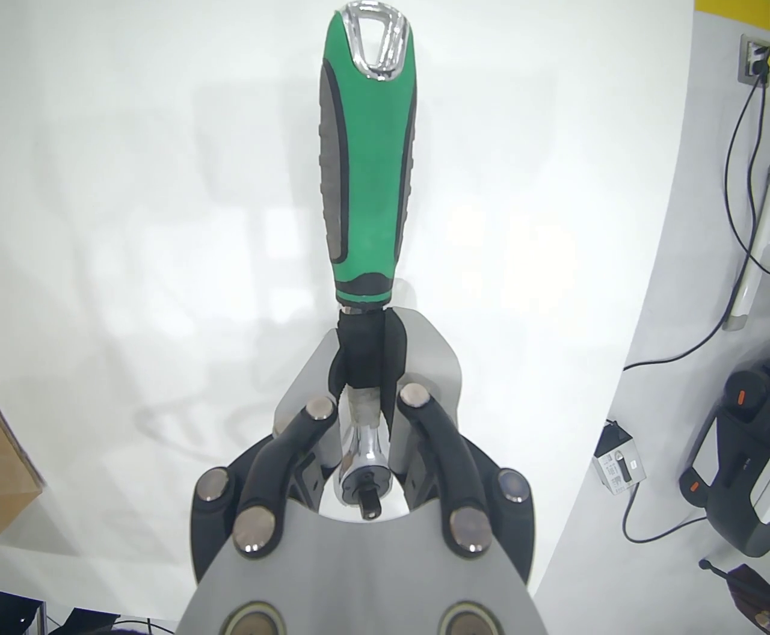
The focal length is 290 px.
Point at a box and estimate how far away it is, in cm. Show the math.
Pixel: (616, 457)
Edge pixels: (595, 467), (635, 448)
Apparent span = sqrt((635 - 595)^2 + (467 - 448)^2) = 44 px
Physical span: about 13.4 cm
Depth = focal length * physical span / apparent span = 290 * 13.4 / 44 = 88.3 cm
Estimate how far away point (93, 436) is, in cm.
15.8
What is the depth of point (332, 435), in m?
0.081
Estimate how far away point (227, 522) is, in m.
0.060
